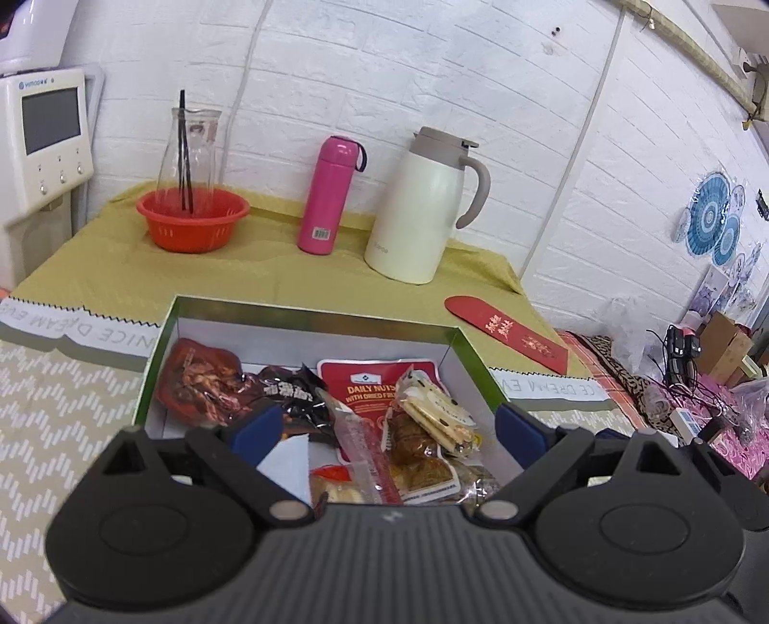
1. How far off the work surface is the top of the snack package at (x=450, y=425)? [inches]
2.3 inches
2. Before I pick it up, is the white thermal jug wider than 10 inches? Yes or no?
no
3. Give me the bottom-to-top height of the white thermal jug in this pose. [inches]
9.3 inches
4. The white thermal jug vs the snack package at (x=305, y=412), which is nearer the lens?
the snack package
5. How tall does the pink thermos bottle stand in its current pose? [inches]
7.2 inches
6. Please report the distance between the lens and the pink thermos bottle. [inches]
20.2 inches
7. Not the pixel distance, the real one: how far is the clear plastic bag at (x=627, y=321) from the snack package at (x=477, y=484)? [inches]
33.6 inches
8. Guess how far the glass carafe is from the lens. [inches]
16.9 inches
